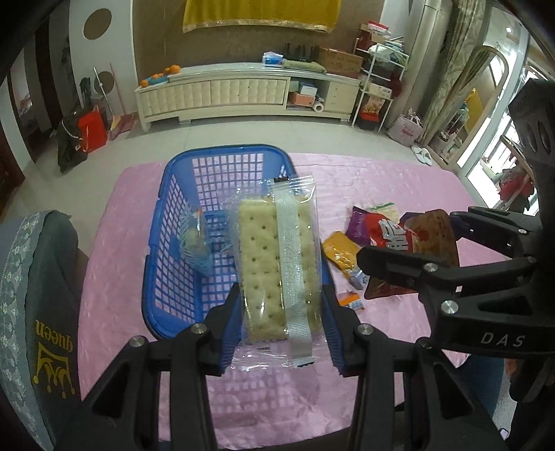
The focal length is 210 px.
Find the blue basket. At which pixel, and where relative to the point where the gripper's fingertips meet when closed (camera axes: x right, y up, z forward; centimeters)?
(166, 277), offset (-12.0, -1.3, 6.6)

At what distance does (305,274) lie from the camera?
0.11 metres

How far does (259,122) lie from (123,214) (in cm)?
129.1

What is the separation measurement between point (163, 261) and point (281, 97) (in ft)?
4.88

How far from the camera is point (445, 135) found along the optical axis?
1607 millimetres

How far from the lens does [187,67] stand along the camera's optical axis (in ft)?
3.57

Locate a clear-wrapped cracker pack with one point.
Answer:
(281, 263)

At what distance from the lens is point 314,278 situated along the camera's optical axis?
0.365ft

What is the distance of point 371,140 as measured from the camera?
1.47m

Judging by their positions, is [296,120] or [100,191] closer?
[100,191]

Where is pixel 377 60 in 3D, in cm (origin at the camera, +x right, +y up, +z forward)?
(70.9, 126.1, 106.3)

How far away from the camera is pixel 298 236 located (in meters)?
0.11

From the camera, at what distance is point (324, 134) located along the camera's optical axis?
54.83 inches

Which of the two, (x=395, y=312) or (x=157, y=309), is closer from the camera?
(x=157, y=309)

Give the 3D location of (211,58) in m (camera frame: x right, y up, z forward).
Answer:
(-0.535, 1.319, 1.152)

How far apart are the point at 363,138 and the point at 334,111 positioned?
317mm

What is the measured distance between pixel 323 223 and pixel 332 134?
1286 millimetres

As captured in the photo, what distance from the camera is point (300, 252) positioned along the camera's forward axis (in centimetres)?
11.3

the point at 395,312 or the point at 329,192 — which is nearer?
the point at 395,312
